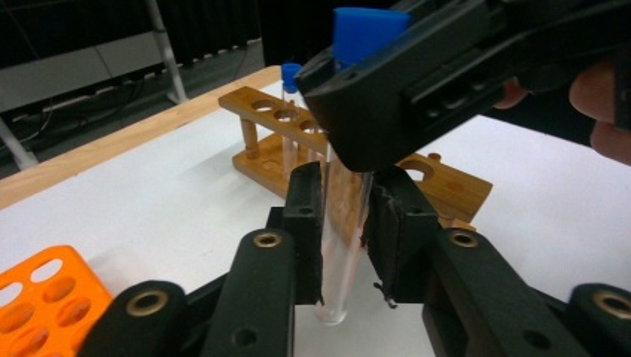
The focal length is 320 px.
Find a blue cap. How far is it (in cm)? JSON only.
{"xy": [366, 29], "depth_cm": 7.4}
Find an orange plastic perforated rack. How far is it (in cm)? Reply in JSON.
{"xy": [55, 299], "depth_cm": 19.5}
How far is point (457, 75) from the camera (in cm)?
6.6
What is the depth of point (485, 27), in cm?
6.4
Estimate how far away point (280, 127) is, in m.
0.265
